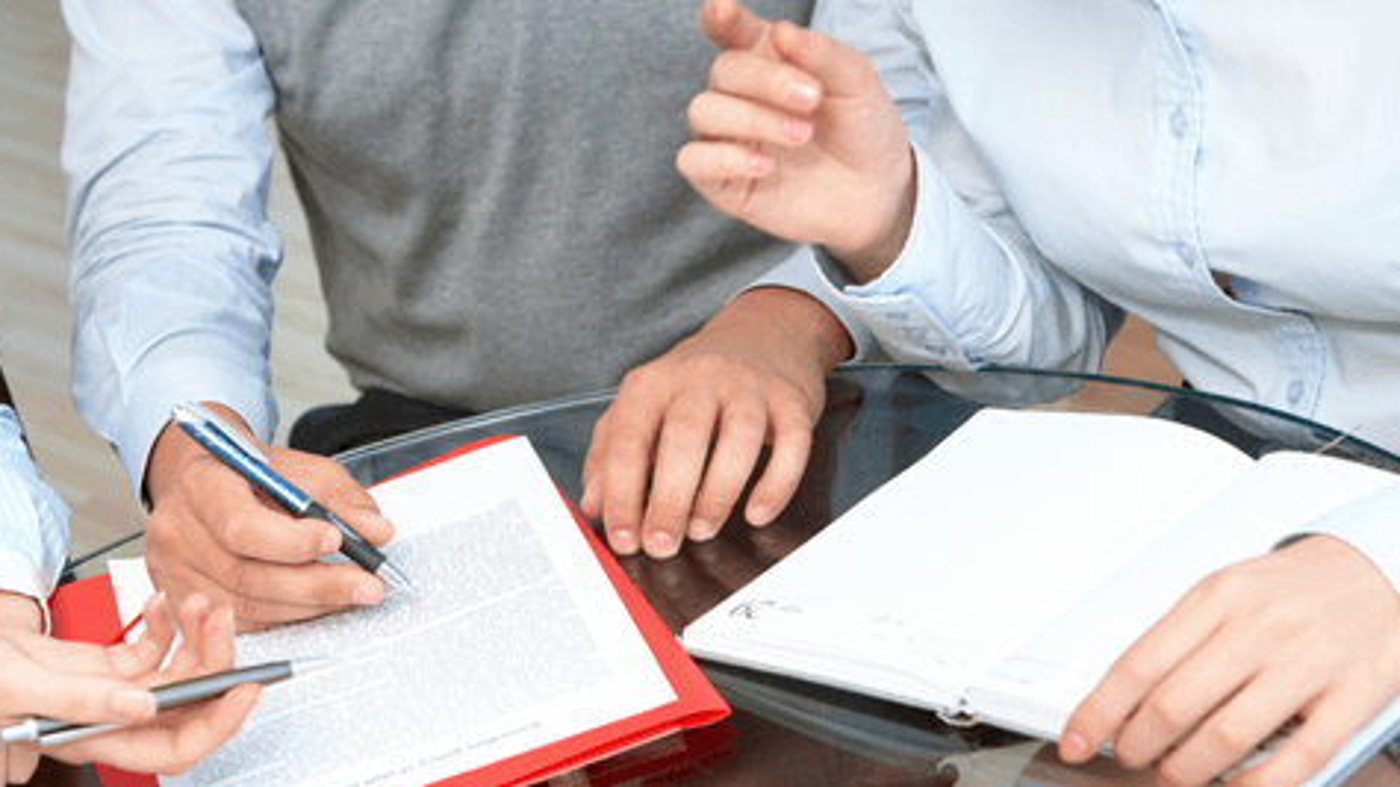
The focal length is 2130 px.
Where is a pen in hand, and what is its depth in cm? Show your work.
Location: (163, 700)
Edges: (1, 741), (334, 661)
Span in the image = √((334 − 1)² + (741 − 661)²) = 342 px
Actual span ≈ 13.3 cm
Distance = focal length × actual span ÷ span in the image = 2130 × 13.3 ÷ 342 = 82.8 cm
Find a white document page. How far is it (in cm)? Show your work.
Location: (968, 552)
Edges: (697, 652), (1215, 440)
Span in the image = √((1215 − 697)² + (652 − 440)²) = 560 px
Actual span ≈ 23.5 cm
Distance = focal length × actual span ÷ span in the image = 2130 × 23.5 ÷ 560 = 89.4 cm
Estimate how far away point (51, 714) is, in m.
0.831
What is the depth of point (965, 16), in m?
1.100
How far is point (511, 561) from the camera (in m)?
0.955
